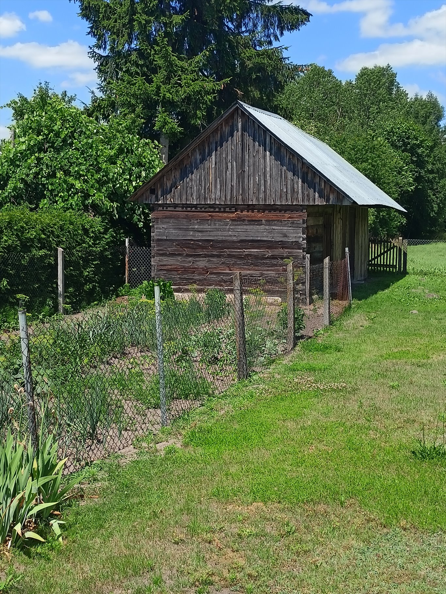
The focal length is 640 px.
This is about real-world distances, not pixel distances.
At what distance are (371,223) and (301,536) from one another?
35.5 m

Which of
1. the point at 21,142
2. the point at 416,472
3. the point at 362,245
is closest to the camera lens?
the point at 416,472

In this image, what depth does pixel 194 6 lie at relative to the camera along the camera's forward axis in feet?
98.9

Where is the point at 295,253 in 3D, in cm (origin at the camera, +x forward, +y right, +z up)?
(1753, 201, 120)

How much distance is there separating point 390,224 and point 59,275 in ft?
92.0

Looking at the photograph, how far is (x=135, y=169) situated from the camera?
20766 mm

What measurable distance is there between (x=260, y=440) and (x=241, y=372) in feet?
8.15

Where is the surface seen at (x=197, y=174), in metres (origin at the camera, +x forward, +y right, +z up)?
(18.20, -0.73, 3.51)

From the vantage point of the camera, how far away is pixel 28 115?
20.4 m

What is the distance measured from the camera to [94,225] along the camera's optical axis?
699 inches

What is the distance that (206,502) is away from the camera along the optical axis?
5.39 metres

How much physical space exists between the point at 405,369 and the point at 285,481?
4738mm

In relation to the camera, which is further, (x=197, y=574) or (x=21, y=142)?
(x=21, y=142)

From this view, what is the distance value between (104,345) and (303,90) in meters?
69.7

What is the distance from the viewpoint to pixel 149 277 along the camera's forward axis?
2016 cm

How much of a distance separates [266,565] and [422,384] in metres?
5.21

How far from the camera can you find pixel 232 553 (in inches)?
181

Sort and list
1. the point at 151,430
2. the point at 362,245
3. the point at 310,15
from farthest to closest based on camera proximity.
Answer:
the point at 310,15
the point at 362,245
the point at 151,430

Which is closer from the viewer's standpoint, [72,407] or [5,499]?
[5,499]

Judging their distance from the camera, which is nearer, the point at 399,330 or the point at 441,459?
the point at 441,459

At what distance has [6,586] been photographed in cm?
418

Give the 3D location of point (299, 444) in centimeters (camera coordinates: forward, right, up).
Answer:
(662, 79, -154)

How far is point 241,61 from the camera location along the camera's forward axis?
3069cm
